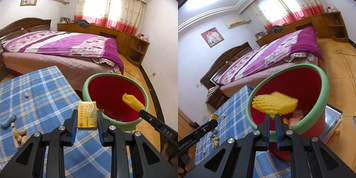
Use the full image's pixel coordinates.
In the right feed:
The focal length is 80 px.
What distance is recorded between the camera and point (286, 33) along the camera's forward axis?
236.9 cm

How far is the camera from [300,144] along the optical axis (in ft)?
0.185

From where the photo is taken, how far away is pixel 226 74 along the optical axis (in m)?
1.833

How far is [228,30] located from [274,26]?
5.502ft

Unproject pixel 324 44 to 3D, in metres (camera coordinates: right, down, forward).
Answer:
(1.367, -1.116, 1.496)

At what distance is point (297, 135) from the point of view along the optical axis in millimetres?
68

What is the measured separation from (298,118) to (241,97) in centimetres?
29.8

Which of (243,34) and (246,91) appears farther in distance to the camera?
(243,34)

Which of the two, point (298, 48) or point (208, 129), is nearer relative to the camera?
point (208, 129)

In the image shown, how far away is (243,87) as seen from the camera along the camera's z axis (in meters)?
0.512

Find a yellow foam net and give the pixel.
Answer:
[275, 104]

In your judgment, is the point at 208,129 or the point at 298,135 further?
the point at 208,129

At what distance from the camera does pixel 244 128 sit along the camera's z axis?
0.778 feet

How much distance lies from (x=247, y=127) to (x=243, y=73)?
3.102 feet

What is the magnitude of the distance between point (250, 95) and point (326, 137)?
36.2 centimetres

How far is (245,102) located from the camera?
1.162ft

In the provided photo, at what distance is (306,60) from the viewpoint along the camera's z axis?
1.655ft

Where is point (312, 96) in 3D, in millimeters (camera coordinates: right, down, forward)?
(176, 29, 292)
